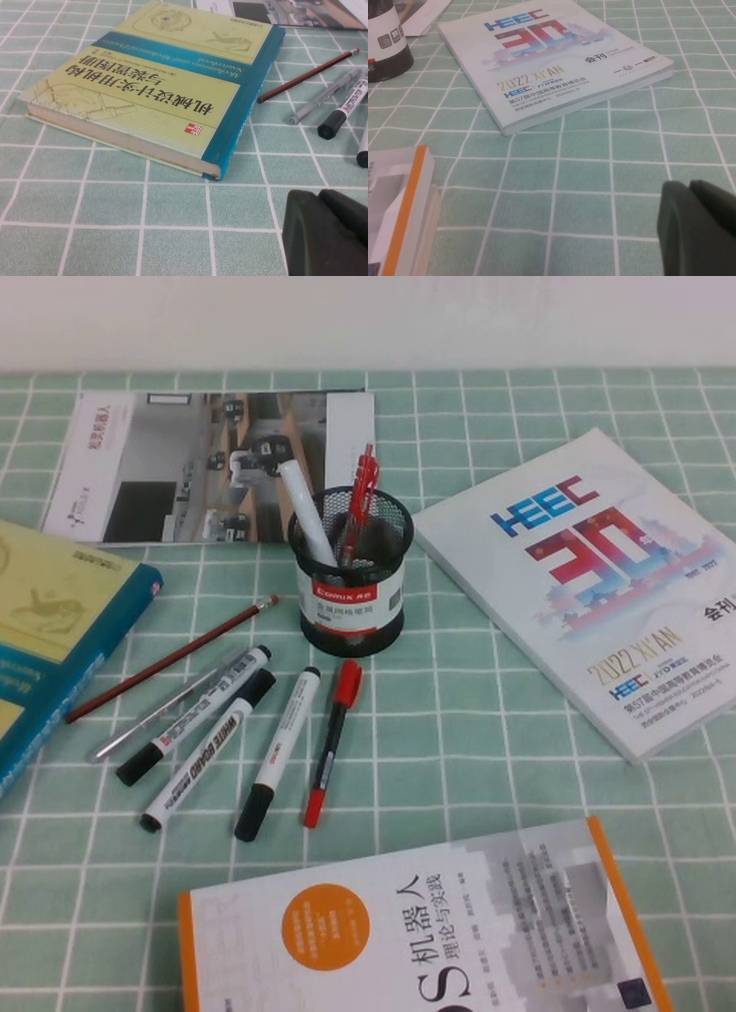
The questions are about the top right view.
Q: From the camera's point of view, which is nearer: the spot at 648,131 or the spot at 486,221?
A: The spot at 486,221
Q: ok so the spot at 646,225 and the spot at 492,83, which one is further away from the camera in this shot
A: The spot at 492,83
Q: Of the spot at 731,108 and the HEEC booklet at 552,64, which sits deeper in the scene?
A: The HEEC booklet at 552,64
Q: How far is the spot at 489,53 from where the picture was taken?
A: 47.7cm
